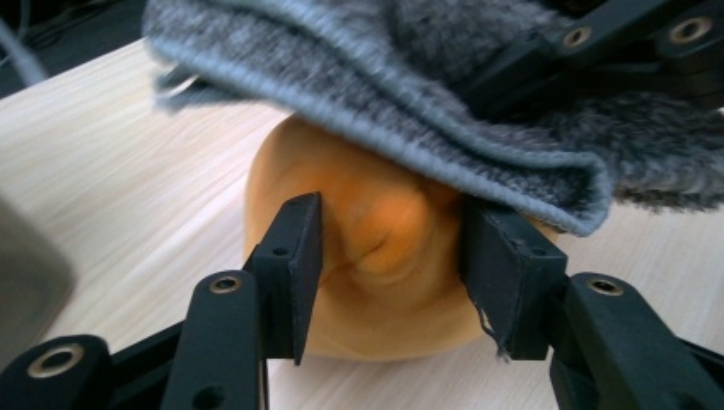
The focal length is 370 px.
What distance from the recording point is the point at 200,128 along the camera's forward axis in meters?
0.28

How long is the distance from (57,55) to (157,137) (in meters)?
1.79

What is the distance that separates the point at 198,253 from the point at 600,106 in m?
0.21

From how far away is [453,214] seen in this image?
0.337ft

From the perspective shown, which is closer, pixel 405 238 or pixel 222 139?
pixel 405 238

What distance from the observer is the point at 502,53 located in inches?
3.93

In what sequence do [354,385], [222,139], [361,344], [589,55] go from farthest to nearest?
[222,139], [354,385], [361,344], [589,55]

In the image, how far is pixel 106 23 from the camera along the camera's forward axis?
5.624 ft

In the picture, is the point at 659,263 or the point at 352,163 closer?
the point at 352,163

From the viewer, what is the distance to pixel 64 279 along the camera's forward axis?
20.2 cm

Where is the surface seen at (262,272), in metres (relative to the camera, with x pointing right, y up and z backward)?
(-0.020, -0.013, -0.074)

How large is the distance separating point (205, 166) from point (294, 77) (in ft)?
0.67

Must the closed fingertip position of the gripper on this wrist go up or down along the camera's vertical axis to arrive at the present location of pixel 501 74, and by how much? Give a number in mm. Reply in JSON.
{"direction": "up", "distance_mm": 42}

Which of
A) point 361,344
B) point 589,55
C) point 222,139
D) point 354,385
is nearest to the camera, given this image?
point 589,55

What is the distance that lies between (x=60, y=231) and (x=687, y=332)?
14.08 inches

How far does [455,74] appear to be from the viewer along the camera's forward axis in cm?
10.6

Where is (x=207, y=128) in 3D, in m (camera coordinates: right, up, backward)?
(-0.119, 0.059, -0.285)

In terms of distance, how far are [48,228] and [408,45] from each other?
25.9cm

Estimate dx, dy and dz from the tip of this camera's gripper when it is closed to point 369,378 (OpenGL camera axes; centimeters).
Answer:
(-0.6, -7.5, -6.2)

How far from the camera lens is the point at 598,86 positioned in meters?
0.09

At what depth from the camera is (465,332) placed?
0.438 feet

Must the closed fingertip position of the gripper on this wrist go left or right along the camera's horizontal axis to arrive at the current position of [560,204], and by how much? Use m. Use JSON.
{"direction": "right", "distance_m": 0.041}

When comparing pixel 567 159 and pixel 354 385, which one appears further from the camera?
pixel 354 385

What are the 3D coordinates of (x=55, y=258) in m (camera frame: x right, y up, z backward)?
(-0.175, -0.031, -0.210)

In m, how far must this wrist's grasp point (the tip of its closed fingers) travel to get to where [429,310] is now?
0.03

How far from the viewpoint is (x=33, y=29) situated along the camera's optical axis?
63.64 inches

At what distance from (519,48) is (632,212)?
0.617 feet
